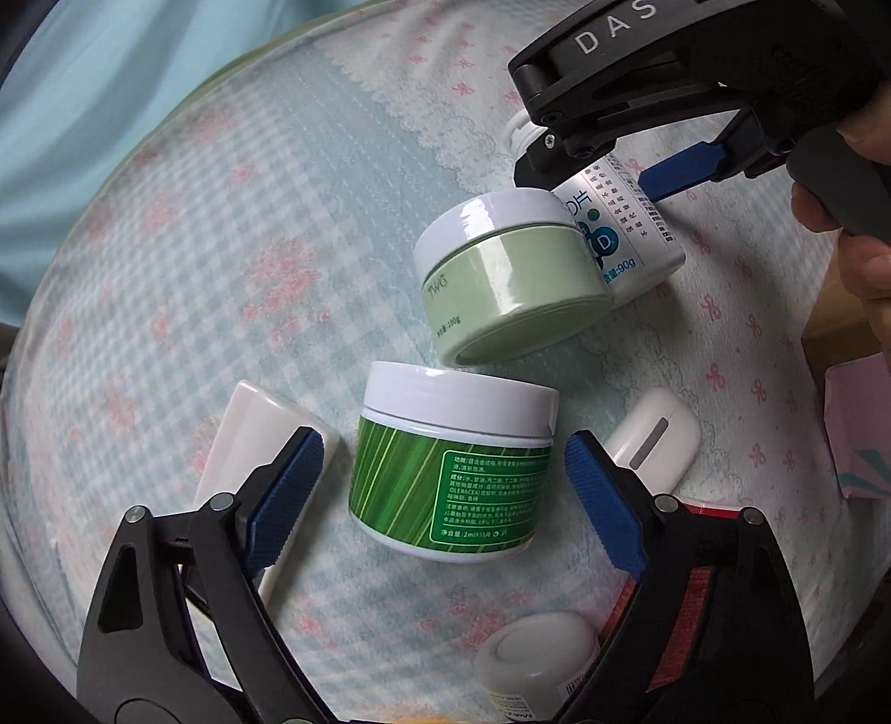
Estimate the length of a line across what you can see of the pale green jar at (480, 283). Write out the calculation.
True span ≈ 5.9 cm
Edges: (423, 305), (586, 244)
Apparent span = sqrt((586 - 423)^2 + (305 - 244)^2) = 174 px
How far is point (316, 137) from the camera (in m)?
0.19
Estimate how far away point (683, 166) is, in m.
0.12
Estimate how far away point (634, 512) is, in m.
0.07
